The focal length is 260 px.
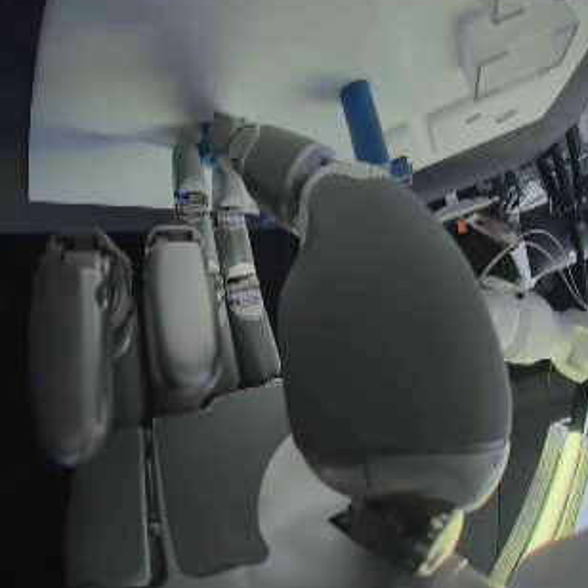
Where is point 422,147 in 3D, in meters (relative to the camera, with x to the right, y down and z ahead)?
(0.137, -0.117, 0.230)

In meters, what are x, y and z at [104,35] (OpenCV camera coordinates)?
(-0.063, -0.064, 0.050)

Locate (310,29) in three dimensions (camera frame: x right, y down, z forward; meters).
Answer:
(0.007, -0.083, 0.079)

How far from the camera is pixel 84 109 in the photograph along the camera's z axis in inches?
2.93

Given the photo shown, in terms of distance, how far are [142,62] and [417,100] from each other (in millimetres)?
171

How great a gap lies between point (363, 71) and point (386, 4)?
0.04 m

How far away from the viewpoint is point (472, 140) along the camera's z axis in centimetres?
23.8

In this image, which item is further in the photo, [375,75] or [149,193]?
[149,193]

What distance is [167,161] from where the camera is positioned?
0.14 meters

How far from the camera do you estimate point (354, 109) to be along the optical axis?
10.4 centimetres

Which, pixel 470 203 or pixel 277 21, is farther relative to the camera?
pixel 470 203

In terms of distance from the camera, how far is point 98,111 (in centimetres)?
7.9

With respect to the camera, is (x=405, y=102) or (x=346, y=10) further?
(x=405, y=102)

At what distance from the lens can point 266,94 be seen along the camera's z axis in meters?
0.11

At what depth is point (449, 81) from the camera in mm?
128

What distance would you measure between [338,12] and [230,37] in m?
0.04

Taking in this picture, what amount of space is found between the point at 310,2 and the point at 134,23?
2.46 inches

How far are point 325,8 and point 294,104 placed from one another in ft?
0.18

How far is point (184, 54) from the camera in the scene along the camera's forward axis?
7.3 cm

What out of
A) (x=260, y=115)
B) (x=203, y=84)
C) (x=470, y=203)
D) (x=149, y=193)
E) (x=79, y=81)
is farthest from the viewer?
(x=470, y=203)

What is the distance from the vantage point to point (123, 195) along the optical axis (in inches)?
6.49

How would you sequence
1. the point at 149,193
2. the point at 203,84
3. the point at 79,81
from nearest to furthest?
the point at 79,81, the point at 203,84, the point at 149,193

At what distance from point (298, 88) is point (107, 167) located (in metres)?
0.12
